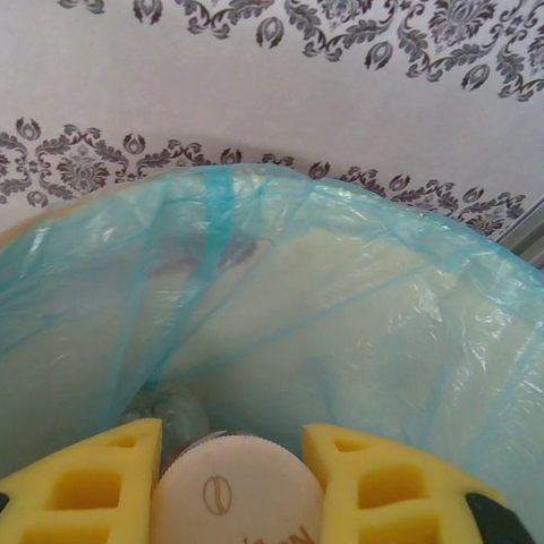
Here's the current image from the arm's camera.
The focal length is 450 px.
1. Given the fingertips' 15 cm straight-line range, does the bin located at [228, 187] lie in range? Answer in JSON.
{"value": true}
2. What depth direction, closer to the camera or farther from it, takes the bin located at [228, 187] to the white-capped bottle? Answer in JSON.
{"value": "closer"}
